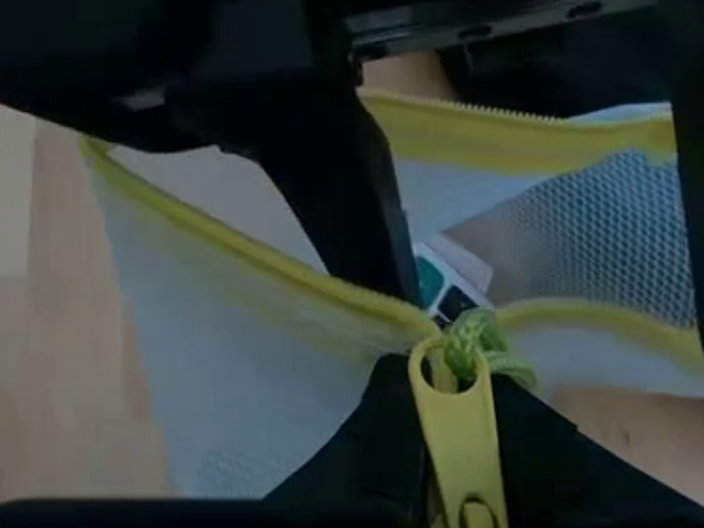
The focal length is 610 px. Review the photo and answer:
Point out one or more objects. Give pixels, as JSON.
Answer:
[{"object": "white mesh pouch", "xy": [562, 234]}]

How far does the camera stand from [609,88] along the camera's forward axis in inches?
13.75

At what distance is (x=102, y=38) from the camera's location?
3.56 inches

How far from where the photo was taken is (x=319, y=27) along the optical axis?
97 millimetres

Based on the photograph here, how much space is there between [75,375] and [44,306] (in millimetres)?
38

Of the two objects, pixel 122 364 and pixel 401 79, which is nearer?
pixel 122 364

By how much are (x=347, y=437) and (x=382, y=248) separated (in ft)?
0.194

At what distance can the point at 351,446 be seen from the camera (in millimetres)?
69

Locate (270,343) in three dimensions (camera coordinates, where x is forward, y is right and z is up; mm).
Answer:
(135, -18, -18)

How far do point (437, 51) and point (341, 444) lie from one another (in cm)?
37.5

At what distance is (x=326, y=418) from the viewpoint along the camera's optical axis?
134 mm

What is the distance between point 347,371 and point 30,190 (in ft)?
0.832

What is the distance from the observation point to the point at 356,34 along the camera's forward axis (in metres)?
0.105

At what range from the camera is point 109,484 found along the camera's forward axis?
25.1cm

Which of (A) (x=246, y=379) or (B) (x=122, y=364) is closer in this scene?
(A) (x=246, y=379)

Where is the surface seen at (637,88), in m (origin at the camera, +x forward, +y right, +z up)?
(0.346, 0.165, 0.101)

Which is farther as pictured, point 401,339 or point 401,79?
point 401,79

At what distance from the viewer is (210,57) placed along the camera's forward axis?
0.099m
